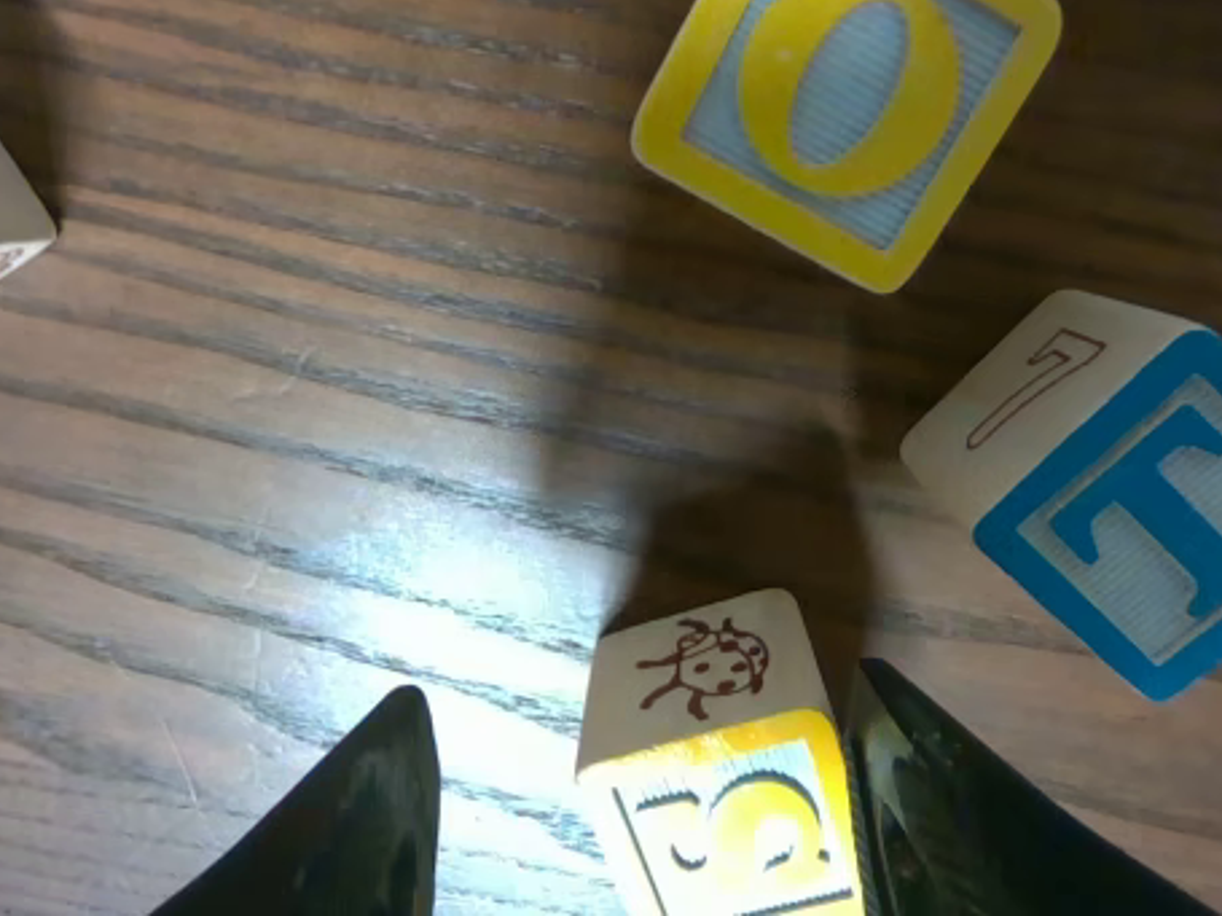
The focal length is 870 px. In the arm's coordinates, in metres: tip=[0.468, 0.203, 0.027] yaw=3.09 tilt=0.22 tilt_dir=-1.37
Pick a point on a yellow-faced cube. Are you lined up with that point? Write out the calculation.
Yellow-faced cube: at (855, 60)
Where the gripper would land: (620, 704)
Offset right in the image ≈ 0.021 m
Offset up in the image ≈ 0.070 m
Image right, in the arm's axes = (cos(yaw), sin(yaw)) = (cos(3.09), sin(3.09)) = (-0.999, 0.052)
Image up, in the arm's axes = (-sin(yaw), cos(yaw)) = (-0.052, -0.999)
Move = offset right × image right + offset up × image up = 0.021 × (-0.999, 0.052) + 0.070 × (-0.052, -0.999) = (-0.025, -0.069) m
Target = tip + move = (0.468, 0.203) + (-0.025, -0.069) = (0.443, 0.134) m
Distance to move = √((-0.025)² + (-0.069)²) = 0.073 m
Lined up (within 0.02 m)? 0.073 ≥ 0.02, so no
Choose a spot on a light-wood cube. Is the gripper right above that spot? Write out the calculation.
Light-wood cube: at (713, 766)
Where the gripper would land: (620, 704)
Offset right in the image ≈ 0.011 m
Offset up in the image ≈ -0.003 m
Image right, in the arm's axes = (cos(yaw), sin(yaw)) = (cos(3.09), sin(3.09)) = (-0.999, 0.052)
Image up, in the arm's axes = (-sin(yaw), cos(yaw)) = (-0.052, -0.999)
Move = offset right × image right + offset up × image up = 0.011 × (-0.999, 0.052) + (-0.003) × (-0.052, -0.999) = (-0.011, 0.004) m
Target = tip + move = (0.468, 0.203) + (-0.011, 0.004) = (0.457, 0.207) m
Distance to move = √((-0.011)² + 0.004²) = 0.012 m
Lined up (within 0.02 m)? 0.012 < 0.02, so yes
